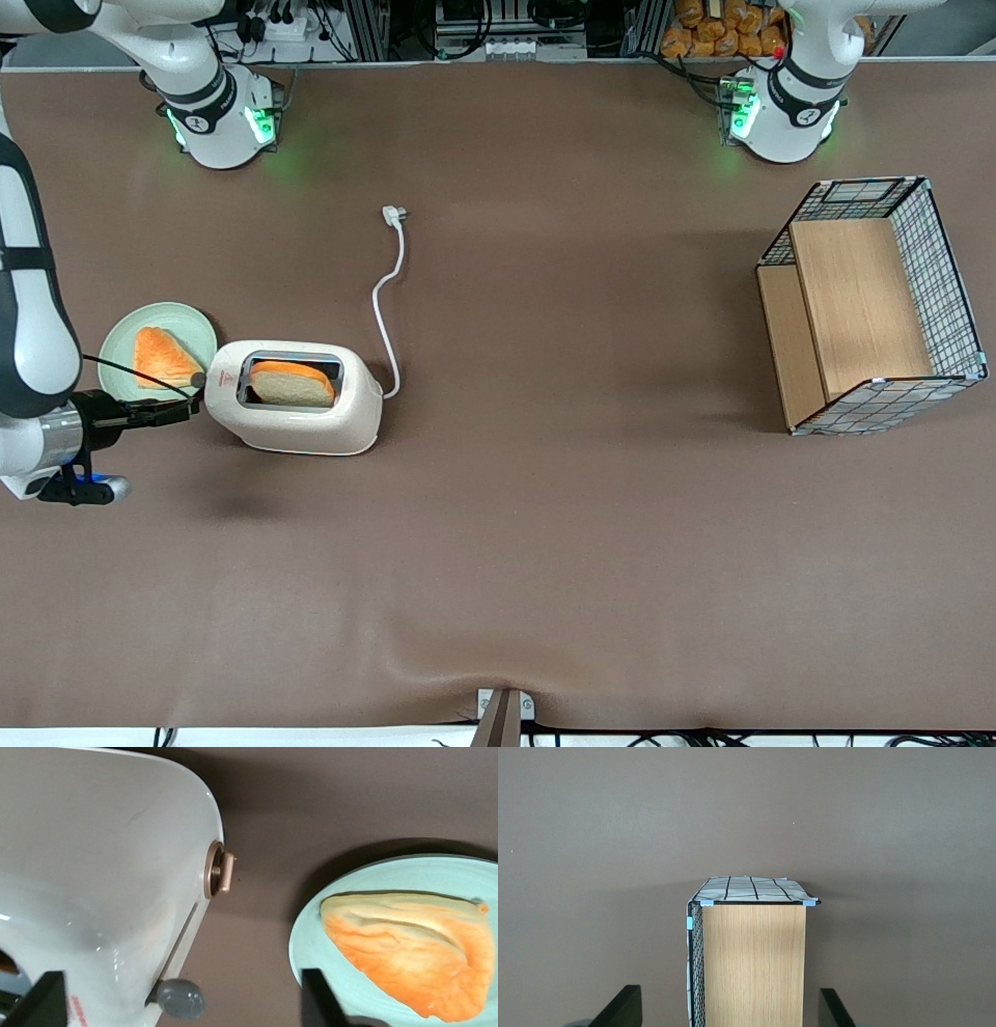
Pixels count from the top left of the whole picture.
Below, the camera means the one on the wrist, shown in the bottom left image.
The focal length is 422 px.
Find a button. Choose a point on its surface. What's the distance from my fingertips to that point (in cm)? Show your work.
Where the fingertips would meet: at (187, 969), depth: about 15.5 cm
Button: at (182, 999), depth: about 19.5 cm
Forward = object depth - fingertip depth = 19.5 - 15.5 = 4.0 cm
Right of the fingertips: about -0.5 cm
Down from the fingertips: about 2.8 cm
Total distance = sqrt(forward^2 + right^2 + down^2) = sqrt(4.0^2 + (-0.5)^2 + 2.8^2) = 4.9 cm
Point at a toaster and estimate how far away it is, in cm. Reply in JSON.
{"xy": [46, 857], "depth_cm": 19.1}
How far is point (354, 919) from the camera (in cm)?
29.3
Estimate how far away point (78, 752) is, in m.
0.283
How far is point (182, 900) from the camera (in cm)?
23.1
